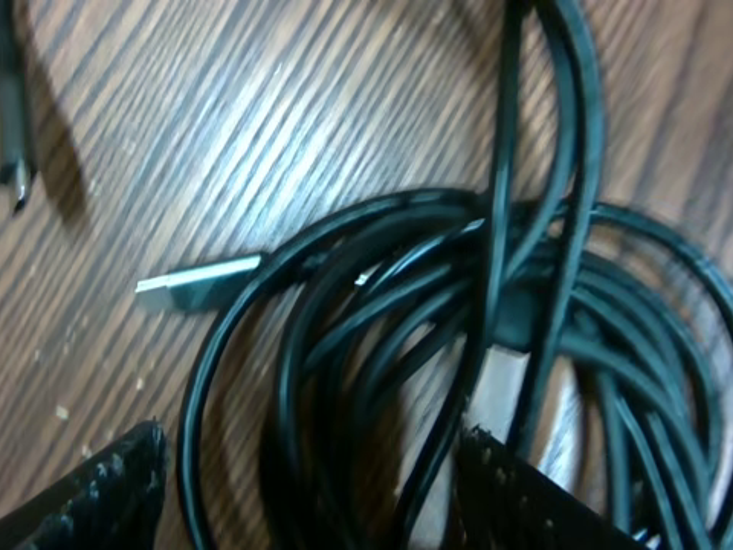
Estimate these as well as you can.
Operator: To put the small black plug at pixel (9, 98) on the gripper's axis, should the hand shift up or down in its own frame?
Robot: up
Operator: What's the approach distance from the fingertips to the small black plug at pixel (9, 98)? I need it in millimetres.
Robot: 45 mm
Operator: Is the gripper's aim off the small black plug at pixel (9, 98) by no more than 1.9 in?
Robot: no
